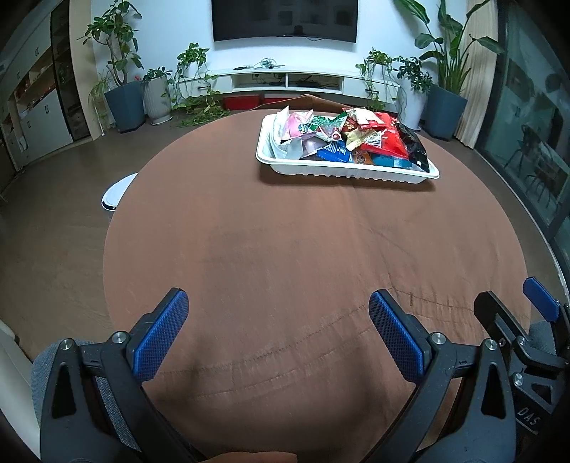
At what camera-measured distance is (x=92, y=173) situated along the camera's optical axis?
1288 mm

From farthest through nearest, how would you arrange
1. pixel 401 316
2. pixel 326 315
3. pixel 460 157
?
pixel 460 157 → pixel 326 315 → pixel 401 316

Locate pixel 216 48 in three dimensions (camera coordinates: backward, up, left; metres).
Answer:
(-1.512, 1.699, 0.583)

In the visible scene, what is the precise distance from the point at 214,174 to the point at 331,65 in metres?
2.077

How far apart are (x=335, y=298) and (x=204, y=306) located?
3.58 inches

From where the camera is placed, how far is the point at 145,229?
189 millimetres

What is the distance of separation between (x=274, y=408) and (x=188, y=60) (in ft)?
7.192

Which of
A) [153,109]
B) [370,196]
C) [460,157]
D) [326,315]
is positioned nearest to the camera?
[326,315]

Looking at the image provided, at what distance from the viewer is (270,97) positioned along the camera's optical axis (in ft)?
5.741

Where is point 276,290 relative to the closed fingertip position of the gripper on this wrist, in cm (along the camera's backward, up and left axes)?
(-2.0, -0.9, 0.0)

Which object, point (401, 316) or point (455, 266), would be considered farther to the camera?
point (455, 266)

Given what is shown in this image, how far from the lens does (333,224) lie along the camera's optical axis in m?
0.195

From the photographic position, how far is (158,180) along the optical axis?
0.817 ft

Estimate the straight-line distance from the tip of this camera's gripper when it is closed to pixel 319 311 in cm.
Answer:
3.6

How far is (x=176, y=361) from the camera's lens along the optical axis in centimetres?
11.0

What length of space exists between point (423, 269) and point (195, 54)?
2181mm

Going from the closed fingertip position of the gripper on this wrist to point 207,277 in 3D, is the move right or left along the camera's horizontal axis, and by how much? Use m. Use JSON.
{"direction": "left", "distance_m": 0.052}

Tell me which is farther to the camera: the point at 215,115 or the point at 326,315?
the point at 215,115

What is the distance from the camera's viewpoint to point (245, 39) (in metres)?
1.465

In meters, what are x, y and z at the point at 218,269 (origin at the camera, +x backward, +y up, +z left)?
(-0.162, -0.031, 0.045)

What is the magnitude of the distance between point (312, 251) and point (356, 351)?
8.5cm

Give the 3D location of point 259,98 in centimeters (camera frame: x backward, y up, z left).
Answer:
(-176.1, 118.5, 16.5)

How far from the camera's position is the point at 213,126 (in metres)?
0.370

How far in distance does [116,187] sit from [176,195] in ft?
1.830

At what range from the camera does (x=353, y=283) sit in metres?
0.152

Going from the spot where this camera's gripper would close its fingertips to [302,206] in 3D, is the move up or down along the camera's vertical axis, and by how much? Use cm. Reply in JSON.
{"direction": "up", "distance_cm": 5.6}

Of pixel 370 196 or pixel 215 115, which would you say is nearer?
pixel 370 196
